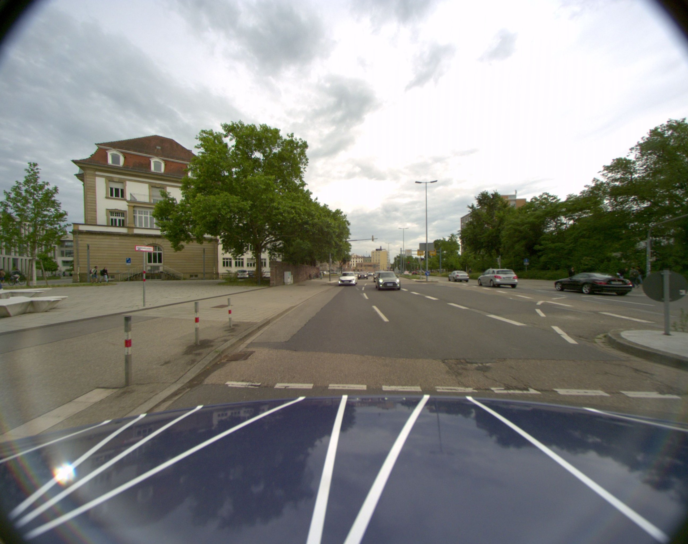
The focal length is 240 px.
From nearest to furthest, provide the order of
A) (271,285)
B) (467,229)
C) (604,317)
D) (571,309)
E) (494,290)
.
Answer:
1. (604,317)
2. (571,309)
3. (494,290)
4. (271,285)
5. (467,229)

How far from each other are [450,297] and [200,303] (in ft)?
42.0

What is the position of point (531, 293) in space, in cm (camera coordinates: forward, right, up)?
(1518, 1172, -119)

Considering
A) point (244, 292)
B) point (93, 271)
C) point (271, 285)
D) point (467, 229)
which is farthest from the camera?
point (467, 229)

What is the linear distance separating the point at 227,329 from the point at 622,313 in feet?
43.2

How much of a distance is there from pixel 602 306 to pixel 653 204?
27.1 m

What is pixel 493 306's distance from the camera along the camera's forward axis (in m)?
10.2

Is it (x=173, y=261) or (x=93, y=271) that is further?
(x=173, y=261)

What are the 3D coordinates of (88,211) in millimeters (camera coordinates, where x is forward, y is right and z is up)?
(30873, -32801, 8032)

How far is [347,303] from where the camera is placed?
1206 centimetres

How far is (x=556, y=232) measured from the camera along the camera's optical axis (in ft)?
106

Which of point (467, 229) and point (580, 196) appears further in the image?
point (467, 229)

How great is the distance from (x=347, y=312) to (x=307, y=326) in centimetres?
259

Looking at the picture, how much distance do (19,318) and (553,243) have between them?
49.8 metres

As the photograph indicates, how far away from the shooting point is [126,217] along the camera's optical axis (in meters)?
32.7

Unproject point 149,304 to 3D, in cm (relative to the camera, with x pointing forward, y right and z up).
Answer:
(1075, -874, -132)

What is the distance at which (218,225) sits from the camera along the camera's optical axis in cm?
1930

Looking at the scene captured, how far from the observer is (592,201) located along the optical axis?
28242 millimetres

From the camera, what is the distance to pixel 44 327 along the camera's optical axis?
6.47 m

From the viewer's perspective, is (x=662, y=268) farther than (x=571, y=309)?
Yes

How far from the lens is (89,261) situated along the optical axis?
2750 cm

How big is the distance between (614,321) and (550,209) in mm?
33847

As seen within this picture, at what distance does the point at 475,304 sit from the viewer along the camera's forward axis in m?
10.9
